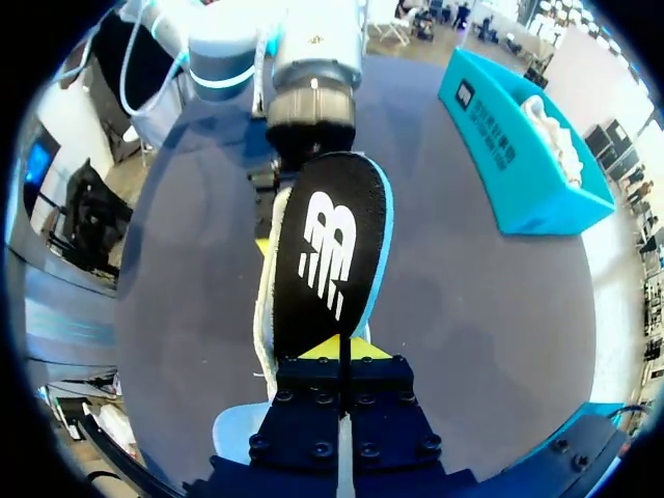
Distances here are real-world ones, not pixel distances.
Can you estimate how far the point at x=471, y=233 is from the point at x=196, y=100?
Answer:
710 mm
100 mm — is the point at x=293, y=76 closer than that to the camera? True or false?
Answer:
false
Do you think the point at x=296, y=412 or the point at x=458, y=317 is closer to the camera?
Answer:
the point at x=296, y=412
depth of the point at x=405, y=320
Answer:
231 mm
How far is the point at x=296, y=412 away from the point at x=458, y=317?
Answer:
232 mm
